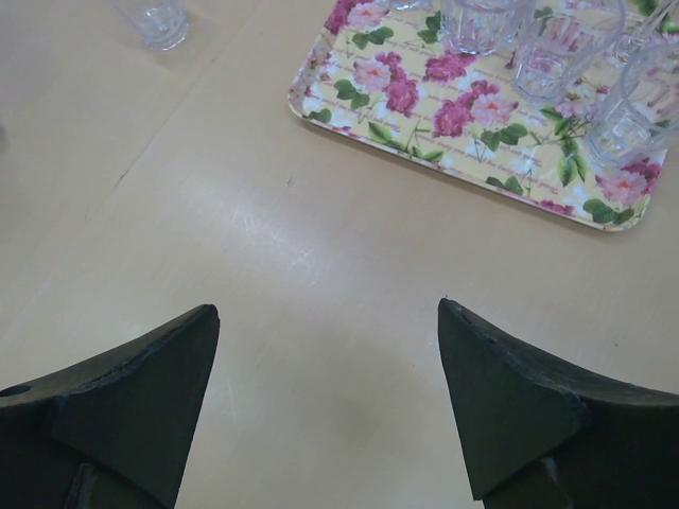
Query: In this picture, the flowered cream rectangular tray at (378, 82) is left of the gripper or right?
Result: right
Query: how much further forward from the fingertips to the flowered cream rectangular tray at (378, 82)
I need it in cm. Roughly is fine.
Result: 27
